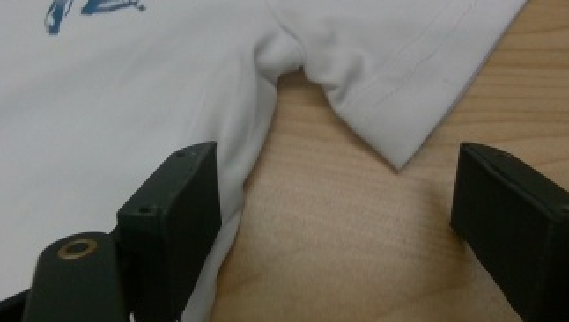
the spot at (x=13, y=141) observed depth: 12.9 cm
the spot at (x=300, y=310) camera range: 10.3 cm
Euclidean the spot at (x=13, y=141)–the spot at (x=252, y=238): 8.6 cm
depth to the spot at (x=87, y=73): 13.7 cm
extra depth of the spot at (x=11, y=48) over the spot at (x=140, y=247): 7.6 cm
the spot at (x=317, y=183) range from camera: 11.6 cm
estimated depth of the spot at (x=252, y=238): 11.1 cm
